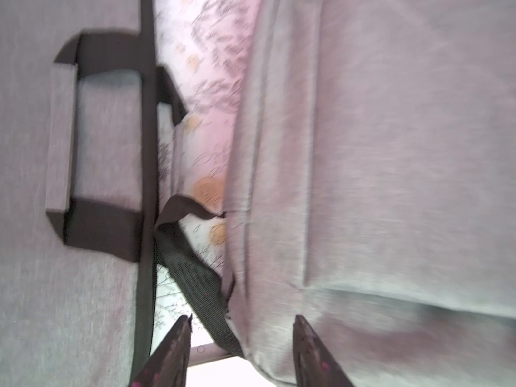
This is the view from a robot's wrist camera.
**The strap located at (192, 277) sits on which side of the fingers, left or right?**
left

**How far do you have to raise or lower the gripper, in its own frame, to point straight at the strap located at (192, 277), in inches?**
down: 2 inches

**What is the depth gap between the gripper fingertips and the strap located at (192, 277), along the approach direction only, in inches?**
3 inches

